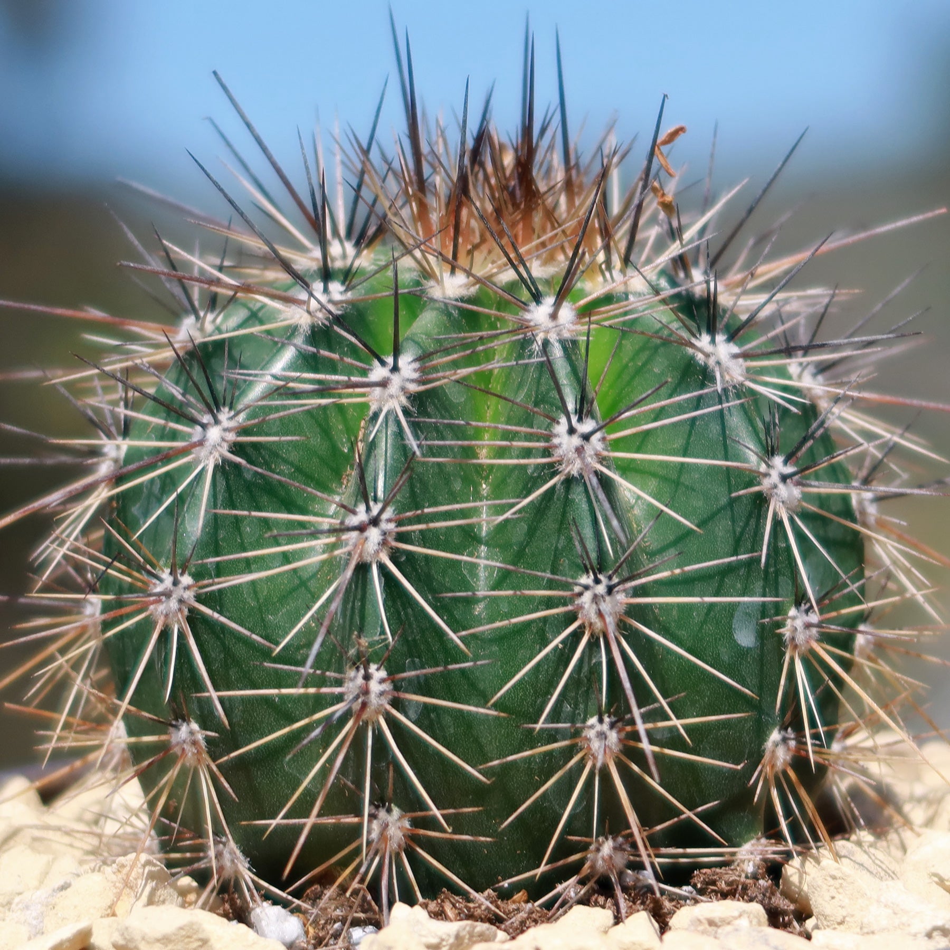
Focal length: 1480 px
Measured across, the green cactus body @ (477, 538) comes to 109 mm.
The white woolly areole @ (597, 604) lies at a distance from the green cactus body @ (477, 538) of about 18 mm.
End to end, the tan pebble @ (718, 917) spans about 12 mm.
